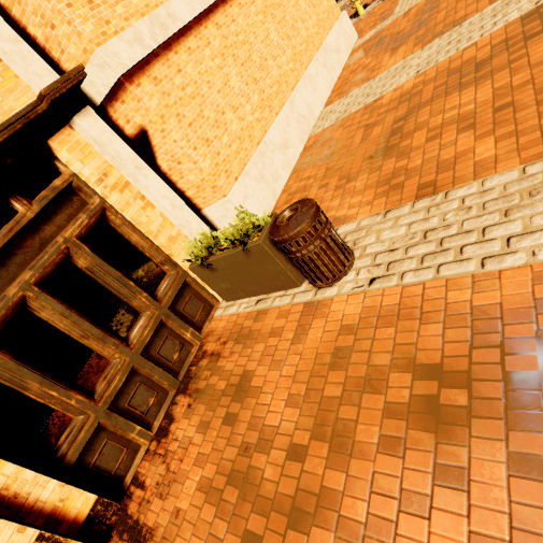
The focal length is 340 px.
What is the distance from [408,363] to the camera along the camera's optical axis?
2.78 metres

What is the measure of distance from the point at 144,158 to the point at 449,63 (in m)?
5.36

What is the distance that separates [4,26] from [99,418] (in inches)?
175

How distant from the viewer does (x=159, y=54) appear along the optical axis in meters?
5.51

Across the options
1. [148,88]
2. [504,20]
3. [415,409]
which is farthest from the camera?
[504,20]

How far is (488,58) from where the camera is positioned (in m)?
5.29

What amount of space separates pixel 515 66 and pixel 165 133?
16.1 ft

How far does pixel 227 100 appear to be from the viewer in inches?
255

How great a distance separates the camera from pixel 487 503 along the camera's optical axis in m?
1.91

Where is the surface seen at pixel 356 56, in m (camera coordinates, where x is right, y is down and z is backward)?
(2.40, -6.11, -10.22)

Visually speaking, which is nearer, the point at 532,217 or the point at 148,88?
the point at 532,217

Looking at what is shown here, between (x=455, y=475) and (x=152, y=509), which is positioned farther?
(x=152, y=509)

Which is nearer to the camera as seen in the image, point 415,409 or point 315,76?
point 415,409

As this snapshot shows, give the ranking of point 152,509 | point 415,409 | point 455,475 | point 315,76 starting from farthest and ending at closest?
point 315,76
point 152,509
point 415,409
point 455,475

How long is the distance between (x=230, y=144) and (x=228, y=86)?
1203 millimetres

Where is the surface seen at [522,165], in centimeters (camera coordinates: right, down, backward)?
(241, -102, -348)

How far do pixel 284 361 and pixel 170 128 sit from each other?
3991 millimetres

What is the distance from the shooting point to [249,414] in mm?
3453

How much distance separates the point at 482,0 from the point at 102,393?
9.41 m

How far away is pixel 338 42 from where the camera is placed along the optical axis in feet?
34.2

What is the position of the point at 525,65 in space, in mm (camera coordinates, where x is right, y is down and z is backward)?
(3184, -2586, -4590)

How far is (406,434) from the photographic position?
2416mm

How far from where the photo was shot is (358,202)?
4881mm
